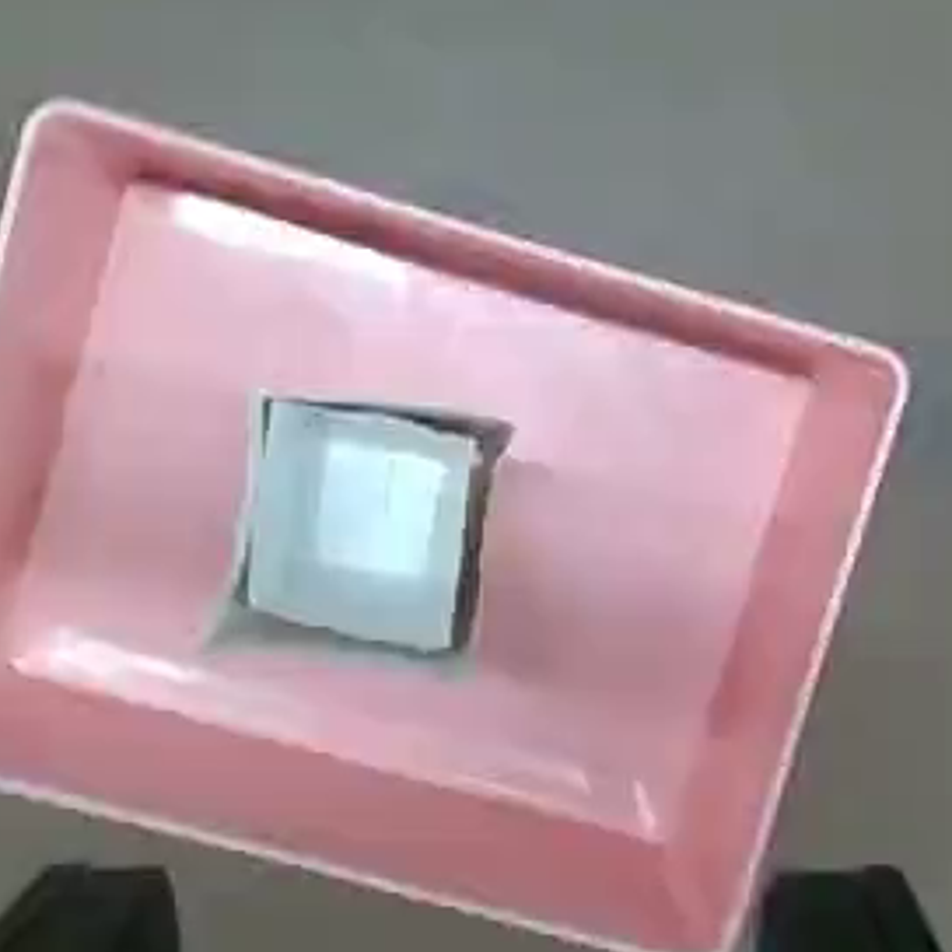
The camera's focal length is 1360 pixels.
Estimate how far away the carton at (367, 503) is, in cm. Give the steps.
Actual size ≈ 7.6 cm
Edges: (345, 637), (384, 406)
Size in the image = √((384 - 345)² + (637 - 406)²) = 234 px
Distance = focal length × actual size / size in the image = 1360 × 7.6 / 234 = 44.2 cm
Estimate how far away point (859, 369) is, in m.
0.509
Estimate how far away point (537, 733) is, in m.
0.590
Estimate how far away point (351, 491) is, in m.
0.435
